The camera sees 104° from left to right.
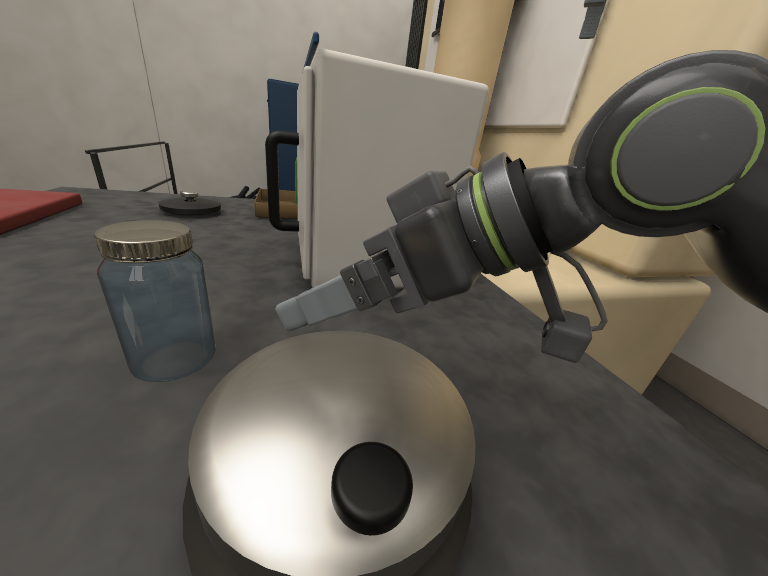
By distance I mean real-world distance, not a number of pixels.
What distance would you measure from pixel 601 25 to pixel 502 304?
4.238ft

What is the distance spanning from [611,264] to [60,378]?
1399 millimetres

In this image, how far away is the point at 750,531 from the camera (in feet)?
0.748

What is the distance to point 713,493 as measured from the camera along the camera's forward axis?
252 millimetres

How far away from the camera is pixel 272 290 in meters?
0.472

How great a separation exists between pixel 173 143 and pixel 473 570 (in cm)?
410.8

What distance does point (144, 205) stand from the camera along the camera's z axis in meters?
0.799

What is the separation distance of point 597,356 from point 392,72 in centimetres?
118.0

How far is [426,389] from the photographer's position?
21.8 cm

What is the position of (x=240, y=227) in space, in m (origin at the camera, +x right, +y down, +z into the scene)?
(-0.352, -0.149, 0.732)

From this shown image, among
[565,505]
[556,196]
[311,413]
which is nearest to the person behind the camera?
[556,196]

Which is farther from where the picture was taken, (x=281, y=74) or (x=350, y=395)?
(x=281, y=74)

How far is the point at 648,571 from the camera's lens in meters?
0.197

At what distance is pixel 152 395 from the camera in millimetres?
272

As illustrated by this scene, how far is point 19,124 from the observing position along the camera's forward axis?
277.0 cm

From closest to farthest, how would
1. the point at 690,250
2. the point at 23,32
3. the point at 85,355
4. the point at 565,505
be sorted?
1. the point at 565,505
2. the point at 85,355
3. the point at 690,250
4. the point at 23,32

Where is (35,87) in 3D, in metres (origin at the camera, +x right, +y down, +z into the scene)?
(-3.149, -1.812, 2.692)

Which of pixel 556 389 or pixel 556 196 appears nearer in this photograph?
pixel 556 196

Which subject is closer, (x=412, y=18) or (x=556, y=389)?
(x=556, y=389)

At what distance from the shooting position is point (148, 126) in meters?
3.030

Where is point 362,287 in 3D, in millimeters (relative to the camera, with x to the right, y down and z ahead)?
(-11, 0, 159)

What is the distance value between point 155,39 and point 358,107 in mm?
3787

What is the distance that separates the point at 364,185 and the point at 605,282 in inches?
37.93
